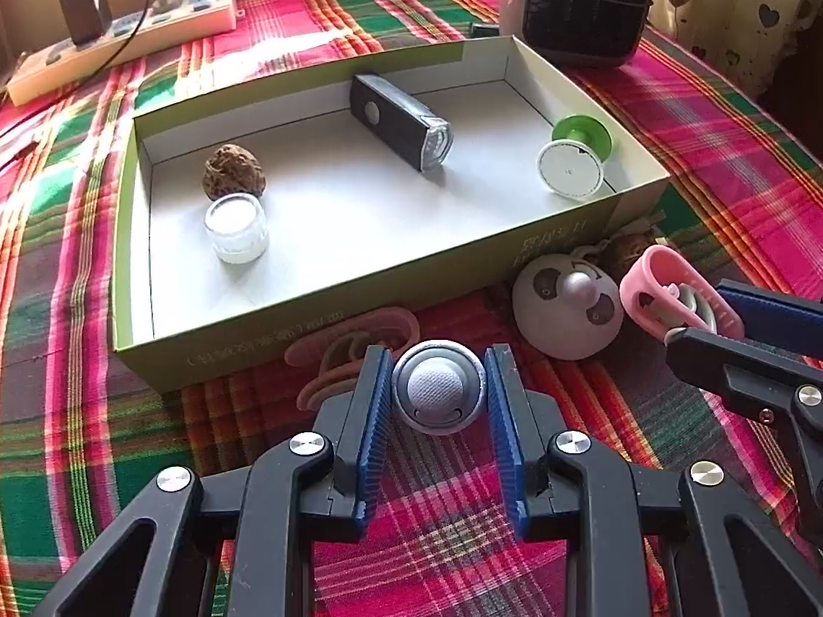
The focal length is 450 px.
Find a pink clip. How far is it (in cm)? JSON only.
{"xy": [657, 285], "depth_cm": 12.3}
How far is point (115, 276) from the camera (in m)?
0.131
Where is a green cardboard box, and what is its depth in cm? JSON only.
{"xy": [364, 292], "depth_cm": 14.8}
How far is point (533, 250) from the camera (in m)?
0.176
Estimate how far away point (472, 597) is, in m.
0.109
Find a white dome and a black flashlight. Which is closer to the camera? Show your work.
White dome: at (437, 388), depth ≈ 9.8 cm
Black flashlight: at (401, 123), depth ≈ 21.8 cm
Comparison: 9.8 < 21.8
Closer: white dome
